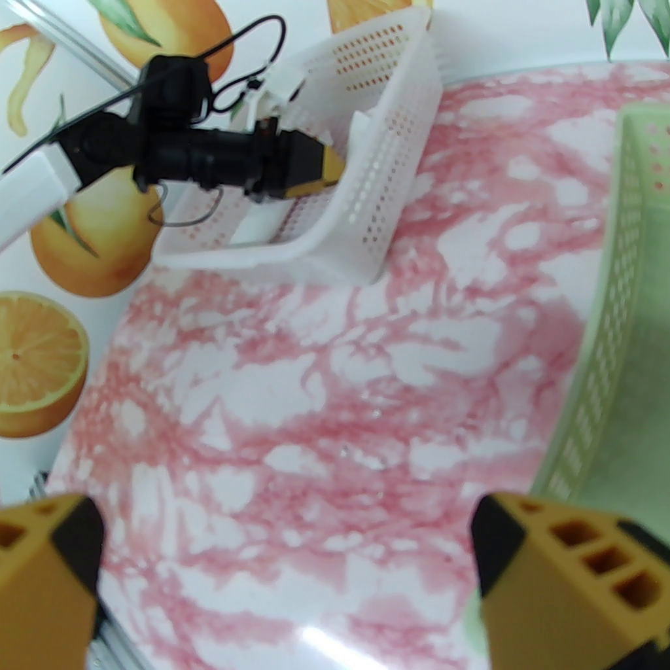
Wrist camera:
(1) What is the fingertip distance to the green basket seen at [640, 447] in centimetres?
Solution: 20.3
(2) How much approach distance remains between the fingertips and the white basket seen at [335, 235] in centimetres?
Solution: 22.5
(3) Which direction and how far sideways to align the fingertips with the white basket seen at [335, 235] in centimetres? Positive means right.
Solution: 3.0
